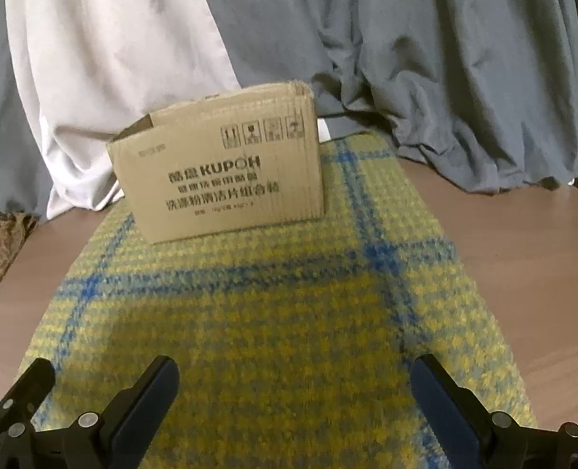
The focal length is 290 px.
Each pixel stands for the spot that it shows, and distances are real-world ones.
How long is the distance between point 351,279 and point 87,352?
0.285 meters

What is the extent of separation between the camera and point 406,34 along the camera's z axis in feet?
1.181

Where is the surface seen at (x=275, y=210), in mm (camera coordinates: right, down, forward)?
(-16, -29, 345)

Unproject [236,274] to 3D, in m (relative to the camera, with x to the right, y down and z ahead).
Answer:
(-0.055, 0.041, 0.301)

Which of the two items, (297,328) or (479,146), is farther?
(479,146)

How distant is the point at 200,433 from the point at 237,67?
1.952 feet

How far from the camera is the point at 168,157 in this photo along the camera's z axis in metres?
0.295

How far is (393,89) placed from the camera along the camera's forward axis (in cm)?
44.6

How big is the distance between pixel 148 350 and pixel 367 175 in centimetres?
38.1

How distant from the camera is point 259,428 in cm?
17.1

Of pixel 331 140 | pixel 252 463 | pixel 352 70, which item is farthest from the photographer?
pixel 331 140

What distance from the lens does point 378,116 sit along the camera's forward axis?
1.906 ft

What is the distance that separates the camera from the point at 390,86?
1.438 ft

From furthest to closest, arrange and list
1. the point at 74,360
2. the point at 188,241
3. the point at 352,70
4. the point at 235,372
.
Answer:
the point at 352,70, the point at 188,241, the point at 74,360, the point at 235,372

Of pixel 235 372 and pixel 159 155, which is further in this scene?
pixel 159 155

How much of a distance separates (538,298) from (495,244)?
9.1cm

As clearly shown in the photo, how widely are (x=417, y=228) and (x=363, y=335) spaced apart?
0.162 metres

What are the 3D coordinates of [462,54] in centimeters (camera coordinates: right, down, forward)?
(24.9, -28.0, 32.0)

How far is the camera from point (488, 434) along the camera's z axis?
0.050 meters

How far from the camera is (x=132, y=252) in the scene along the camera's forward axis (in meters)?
0.366

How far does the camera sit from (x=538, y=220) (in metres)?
0.323

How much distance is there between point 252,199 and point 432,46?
450 millimetres

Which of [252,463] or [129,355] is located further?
[129,355]
